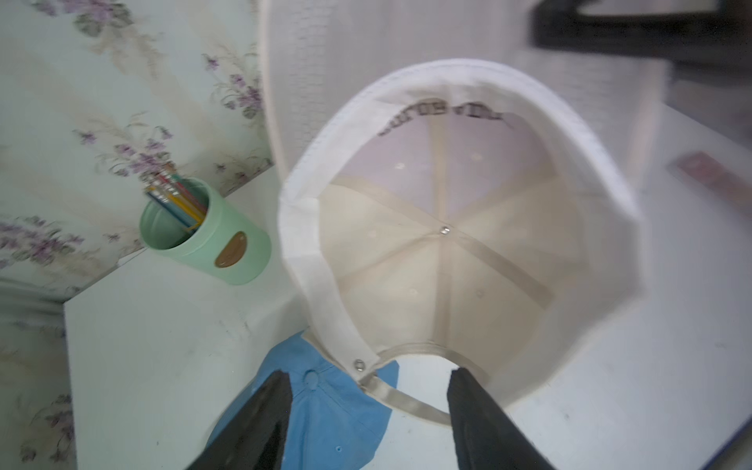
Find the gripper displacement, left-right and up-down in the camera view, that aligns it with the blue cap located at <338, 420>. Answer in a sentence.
Aligning the claw with the blue cap located at <338, 420> in the tool frame takes 3.4cm to the left and 19.4cm down.
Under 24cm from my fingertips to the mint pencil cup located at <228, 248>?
no
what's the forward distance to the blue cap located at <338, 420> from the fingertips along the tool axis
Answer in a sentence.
Along the gripper's pointing direction, the blue cap located at <338, 420> lies ahead of the fingertips by 9.7cm.
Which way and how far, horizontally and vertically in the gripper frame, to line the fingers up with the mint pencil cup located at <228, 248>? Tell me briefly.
Go 20.6cm to the left and 10.5cm down.
